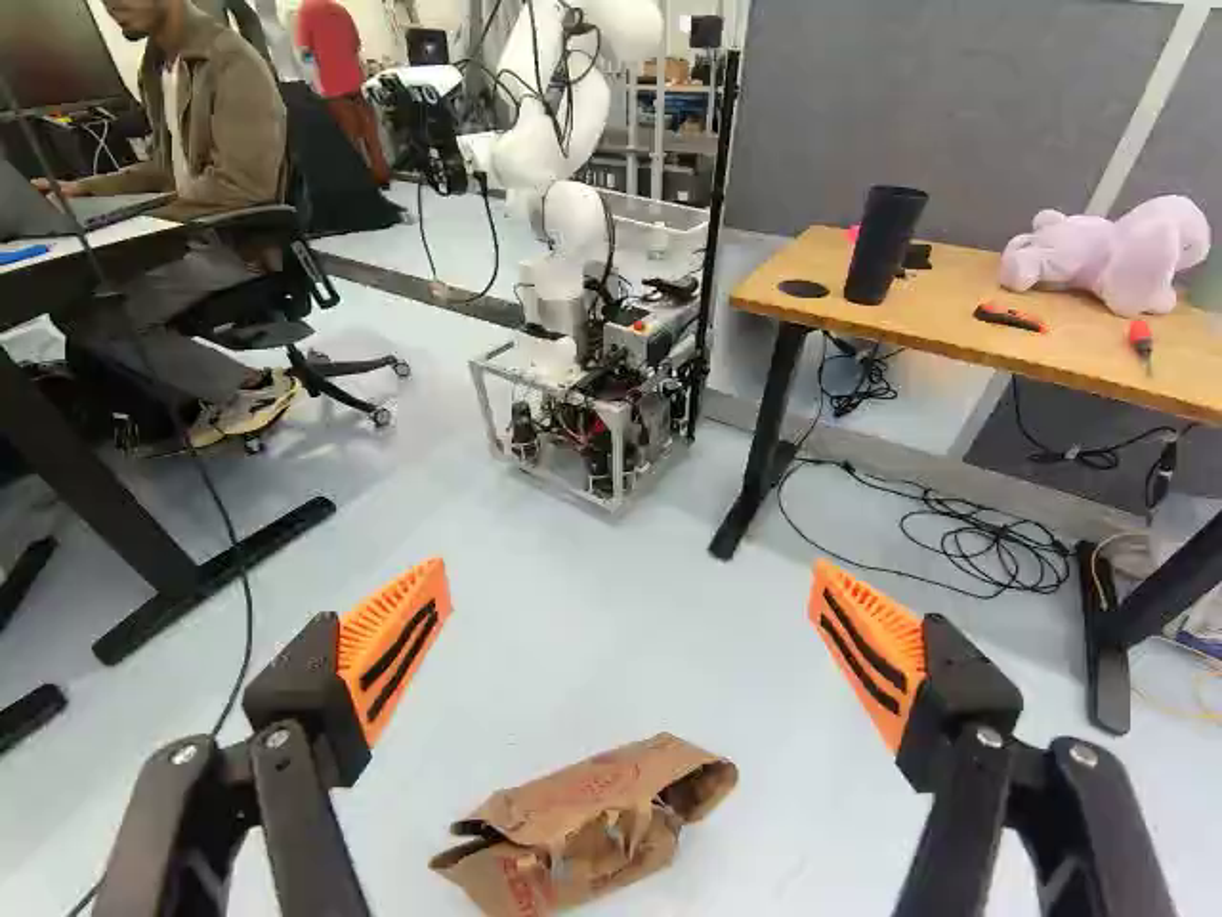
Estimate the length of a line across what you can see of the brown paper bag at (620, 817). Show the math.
Actual span ≈ 37.6 cm
Endpoints: (451, 879), (736, 775)
Span in the image = √((736 - 451)² + (879 - 775)²) = 303 px
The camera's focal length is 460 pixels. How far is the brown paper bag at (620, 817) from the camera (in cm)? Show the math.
Distance from the camera = focal length · actual span / span in the image = 460 · 37.6 / 303 = 57.1 cm
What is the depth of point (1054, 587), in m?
1.17
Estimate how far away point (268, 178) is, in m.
1.16
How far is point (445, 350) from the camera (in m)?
2.17
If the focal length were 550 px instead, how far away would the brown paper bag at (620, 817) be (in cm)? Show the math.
Distance from the camera = focal length · actual span / span in the image = 550 · 37.6 / 303 = 68.3 cm
